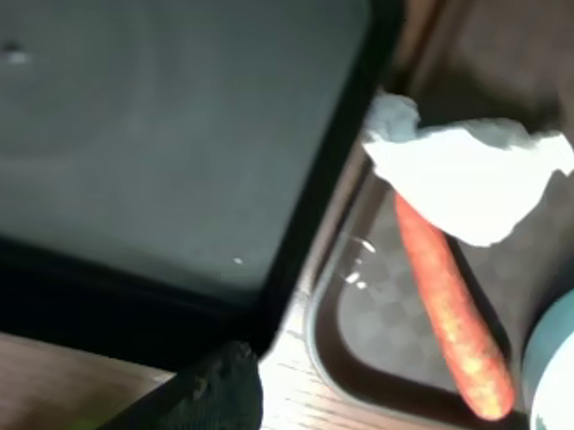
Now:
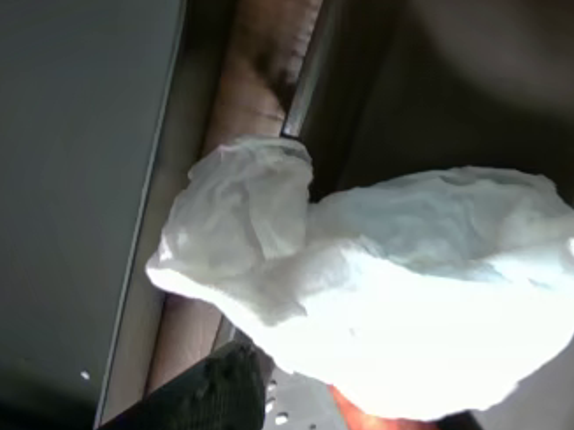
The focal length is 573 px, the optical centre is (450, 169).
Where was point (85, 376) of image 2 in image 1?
[237, 261]
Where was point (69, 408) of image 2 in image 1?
[220, 286]
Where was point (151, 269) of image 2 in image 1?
[372, 143]
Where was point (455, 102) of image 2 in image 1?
[476, 88]
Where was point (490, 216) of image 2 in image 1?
[507, 133]
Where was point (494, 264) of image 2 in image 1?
[514, 149]
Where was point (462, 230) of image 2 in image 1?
[497, 137]
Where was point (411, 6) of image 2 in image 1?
[458, 39]
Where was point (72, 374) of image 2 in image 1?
[229, 260]
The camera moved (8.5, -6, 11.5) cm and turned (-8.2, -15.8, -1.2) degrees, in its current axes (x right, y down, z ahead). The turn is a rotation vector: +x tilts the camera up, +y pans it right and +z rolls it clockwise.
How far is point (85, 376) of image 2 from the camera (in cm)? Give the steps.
Match in image 1: (237, 261)
Lens distortion: small
With the camera's turn undone = (237, 261) rotated by (8.2, 15.8, 1.2) degrees = (405, 172)
Disparity in x = 405 - 85 = 320 px
Pixels from centre = 405 - 450 = -45 px
Depth = (focal length · move right - pixels from centre · move ahead) / disparity = (573 · 8.5 - (-45) · 11.5) / 320 = (4870.5 - (-517.5)) / 320 = 5388 / 320 = 16.8 cm
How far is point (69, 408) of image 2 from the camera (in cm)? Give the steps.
Match in image 1: (220, 286)
Lens distortion: too large to triangulate
Depth by eye ≈ 17.1 cm
